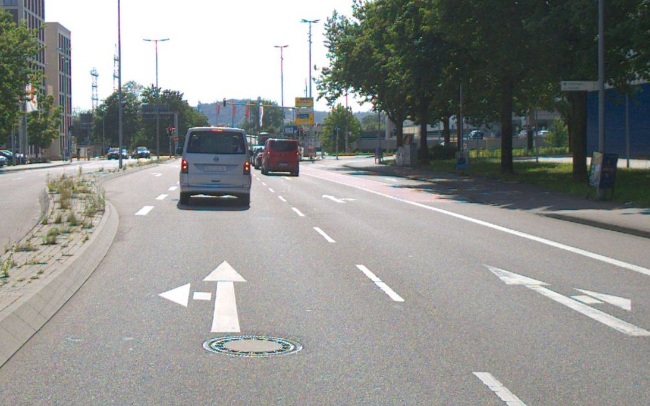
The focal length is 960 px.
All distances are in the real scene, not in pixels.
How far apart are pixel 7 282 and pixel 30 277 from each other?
421mm

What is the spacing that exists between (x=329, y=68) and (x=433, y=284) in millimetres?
66748

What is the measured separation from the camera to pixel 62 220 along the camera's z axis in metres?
16.5

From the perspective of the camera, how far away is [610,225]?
19517mm

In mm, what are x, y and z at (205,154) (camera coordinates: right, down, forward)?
(-2978, -1148, 23811)

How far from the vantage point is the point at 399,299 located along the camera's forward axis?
995 centimetres

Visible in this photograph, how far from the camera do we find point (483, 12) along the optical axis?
120ft

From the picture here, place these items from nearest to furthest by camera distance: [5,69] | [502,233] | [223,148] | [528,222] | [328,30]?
1. [502,233]
2. [528,222]
3. [223,148]
4. [5,69]
5. [328,30]

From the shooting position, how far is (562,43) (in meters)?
34.5

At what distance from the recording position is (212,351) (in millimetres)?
7187

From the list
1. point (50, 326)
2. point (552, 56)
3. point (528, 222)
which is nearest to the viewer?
point (50, 326)

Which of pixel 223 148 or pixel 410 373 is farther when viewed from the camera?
pixel 223 148

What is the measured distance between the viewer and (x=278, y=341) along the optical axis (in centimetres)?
767

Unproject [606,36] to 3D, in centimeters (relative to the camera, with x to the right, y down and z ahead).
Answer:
(796, -452, 2776)

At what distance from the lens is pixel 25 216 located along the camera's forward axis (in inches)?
804

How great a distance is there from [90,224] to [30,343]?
347 inches

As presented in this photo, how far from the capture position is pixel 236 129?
24018 millimetres

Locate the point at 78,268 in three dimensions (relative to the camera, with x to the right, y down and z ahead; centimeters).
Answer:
(-276, 71, 1065)

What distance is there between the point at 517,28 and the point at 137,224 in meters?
21.7

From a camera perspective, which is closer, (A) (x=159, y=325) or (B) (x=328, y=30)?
(A) (x=159, y=325)

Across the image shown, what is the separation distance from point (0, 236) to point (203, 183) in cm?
828

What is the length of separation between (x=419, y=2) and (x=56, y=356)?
34.1 meters

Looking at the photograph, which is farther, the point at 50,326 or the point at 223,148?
the point at 223,148
